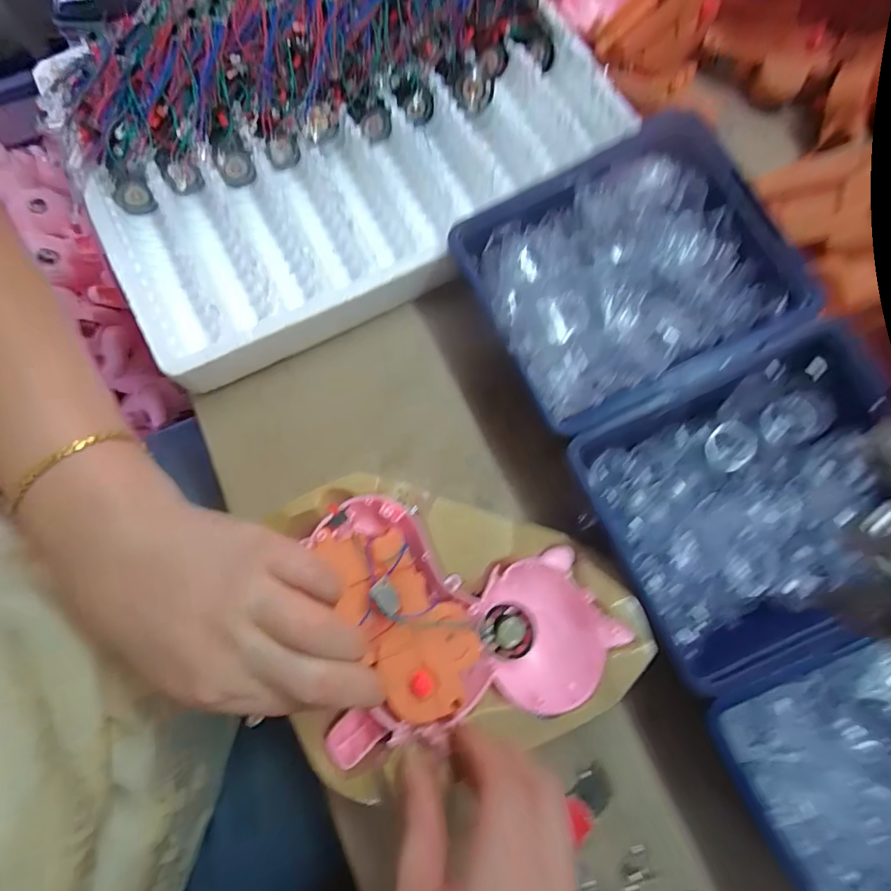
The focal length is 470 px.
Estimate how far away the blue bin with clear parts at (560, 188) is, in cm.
28.5
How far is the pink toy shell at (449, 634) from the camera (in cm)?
24.1
